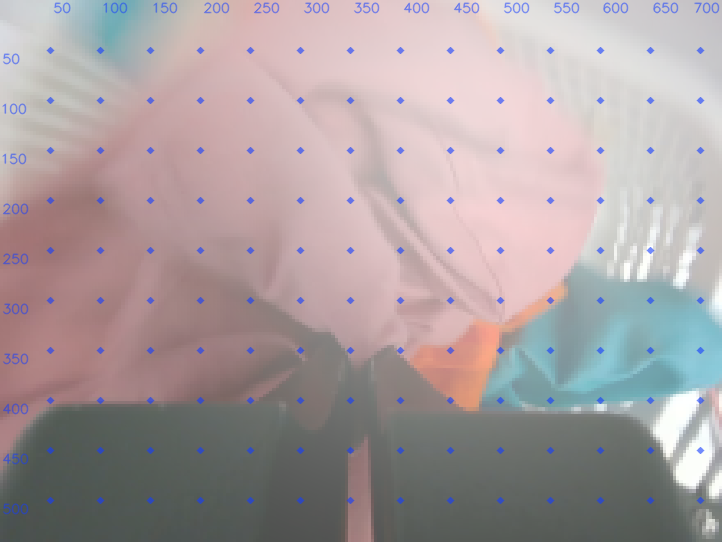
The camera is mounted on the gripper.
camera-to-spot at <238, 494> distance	31 mm.
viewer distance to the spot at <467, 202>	151 mm.
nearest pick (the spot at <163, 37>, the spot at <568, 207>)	The spot at <568, 207>.
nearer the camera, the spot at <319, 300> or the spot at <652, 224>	The spot at <319, 300>.
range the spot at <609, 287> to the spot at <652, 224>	79 mm.
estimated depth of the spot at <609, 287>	237 mm.
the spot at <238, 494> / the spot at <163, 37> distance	255 mm.
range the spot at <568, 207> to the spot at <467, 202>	47 mm.
